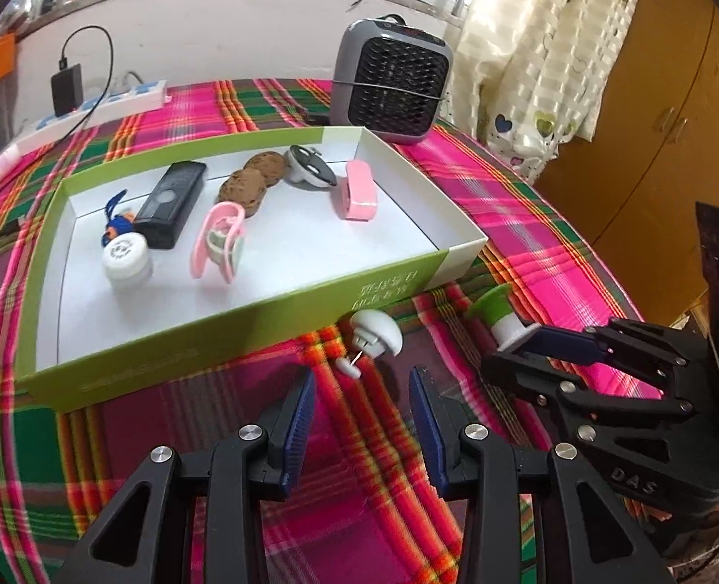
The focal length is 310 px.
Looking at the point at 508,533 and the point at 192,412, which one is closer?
the point at 508,533

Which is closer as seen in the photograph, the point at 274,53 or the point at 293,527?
the point at 293,527

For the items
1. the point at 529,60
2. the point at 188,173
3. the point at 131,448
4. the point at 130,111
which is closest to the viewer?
the point at 131,448

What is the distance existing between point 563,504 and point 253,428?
3.30 inches

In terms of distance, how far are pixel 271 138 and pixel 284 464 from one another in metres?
0.206

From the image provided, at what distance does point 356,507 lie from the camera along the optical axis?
97mm

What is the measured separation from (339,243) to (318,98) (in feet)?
1.023

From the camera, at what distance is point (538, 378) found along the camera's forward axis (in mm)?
118

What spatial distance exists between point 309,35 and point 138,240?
1.783ft

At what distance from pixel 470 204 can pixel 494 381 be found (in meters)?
0.181

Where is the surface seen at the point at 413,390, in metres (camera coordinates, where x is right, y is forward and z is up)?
(0.020, 0.109, -0.037)

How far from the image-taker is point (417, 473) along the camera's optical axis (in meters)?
0.111

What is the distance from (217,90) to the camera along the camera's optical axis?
34.0 cm

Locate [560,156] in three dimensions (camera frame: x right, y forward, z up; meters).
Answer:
(0.671, 0.788, 0.458)

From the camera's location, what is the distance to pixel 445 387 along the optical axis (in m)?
0.140

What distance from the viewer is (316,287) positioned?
11.2 cm

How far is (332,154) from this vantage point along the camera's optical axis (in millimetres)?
235

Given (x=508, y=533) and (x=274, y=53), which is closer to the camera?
(x=508, y=533)

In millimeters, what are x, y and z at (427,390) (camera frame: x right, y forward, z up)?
(23, 99, -34)

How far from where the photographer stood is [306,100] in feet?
1.170

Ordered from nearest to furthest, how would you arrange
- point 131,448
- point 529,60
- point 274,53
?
point 131,448, point 274,53, point 529,60

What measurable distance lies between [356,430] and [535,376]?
3.33 inches

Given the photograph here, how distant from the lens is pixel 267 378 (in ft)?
0.403
